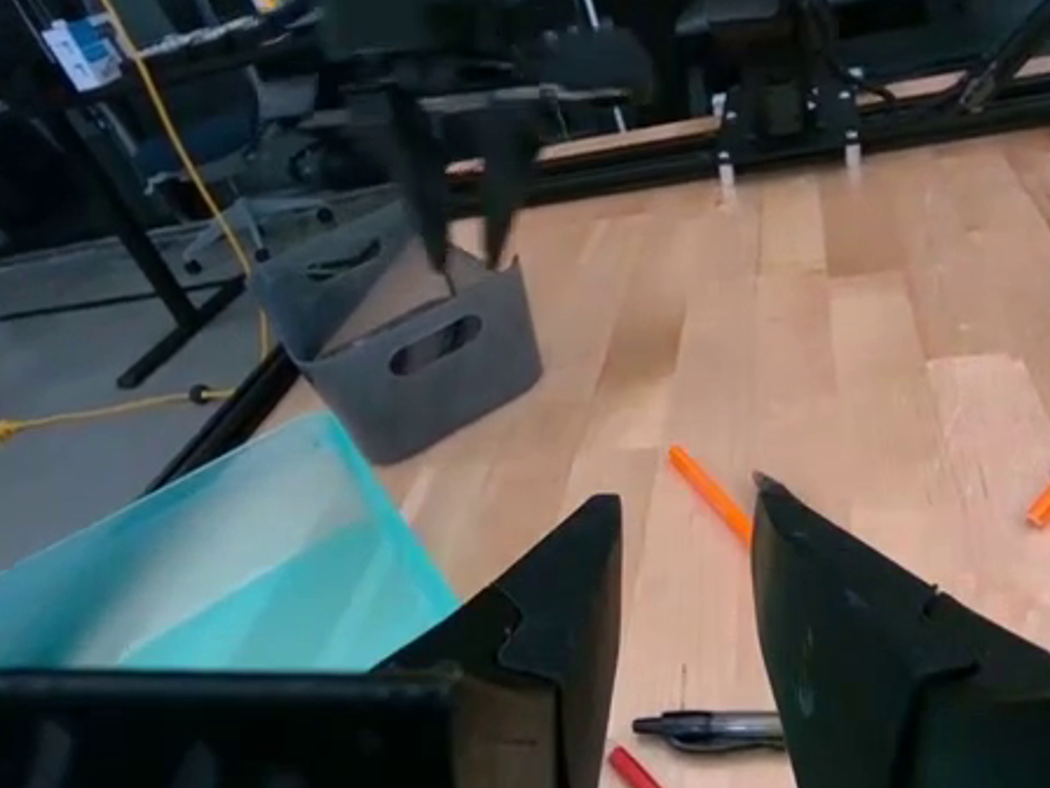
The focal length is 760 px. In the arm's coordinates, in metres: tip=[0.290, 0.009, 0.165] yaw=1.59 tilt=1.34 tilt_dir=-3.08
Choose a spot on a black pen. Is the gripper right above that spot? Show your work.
Black pen: at (711, 732)
Spot straight below the gripper: below the image
Error right in the image ~ -0.015 m
Error up in the image ~ 0.077 m
Image right, in the arm's axes = (cos(yaw), sin(yaw)) = (cos(1.59), sin(1.59)) = (-0.019, 1.000)
Image up, in the arm's axes = (-sin(yaw), cos(yaw)) = (-1.000, -0.019)
Move = error right * image right + error up * image up = -0.015 * (-0.019, 1.000) + 0.077 * (-1.000, -0.019) = (-0.077, -0.016) m
New position = tip + move = (0.290, 0.009) + (-0.077, -0.016) = (0.213, -0.007) m
Length of the move = sqrt((-0.077)**2 + (-0.016)**2) = 0.079 m
Lined up (within 0.02 m)? 0.079 >= 0.02, so no
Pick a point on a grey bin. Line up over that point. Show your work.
Grey bin: at (413, 352)
Spot straight below the gripper: below the image
Error right in the image ~ -0.154 m
Error up in the image ~ 0.294 m
Image right, in the arm's axes = (cos(yaw), sin(yaw)) = (cos(1.59), sin(1.59)) = (-0.019, 1.000)
Image up, in the arm's axes = (-sin(yaw), cos(yaw)) = (-1.000, -0.019)
Move = error right * image right + error up * image up = -0.154 * (-0.019, 1.000) + 0.294 * (-1.000, -0.019) = (-0.291, -0.160) m
New position = tip + move = (0.290, 0.009) + (-0.291, -0.160) = (-0.001, -0.151) m
Length of the move = sqrt((-0.291)**2 + (-0.160)**2) = 0.332 m
Lined up already (within 0.02 m)? 0.332 >= 0.02, so no
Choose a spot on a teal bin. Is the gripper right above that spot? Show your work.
Teal bin: at (263, 571)
Spot straight below the gripper: below the image
Error right in the image ~ -0.242 m
Error up in the image ~ 0.205 m
Image right, in the arm's axes = (cos(yaw), sin(yaw)) = (cos(1.59), sin(1.59)) = (-0.019, 1.000)
Image up, in the arm's axes = (-sin(yaw), cos(yaw)) = (-1.000, -0.019)
Move = error right * image right + error up * image up = -0.242 * (-0.019, 1.000) + 0.205 * (-1.000, -0.019) = (-0.200, -0.246) m
New position = tip + move = (0.290, 0.009) + (-0.200, -0.246) = (0.090, -0.237) m
Length of the move = sqrt((-0.200)**2 + (-0.246)**2) = 0.317 m
Lined up (within 0.02 m)? 0.317 >= 0.02, so no
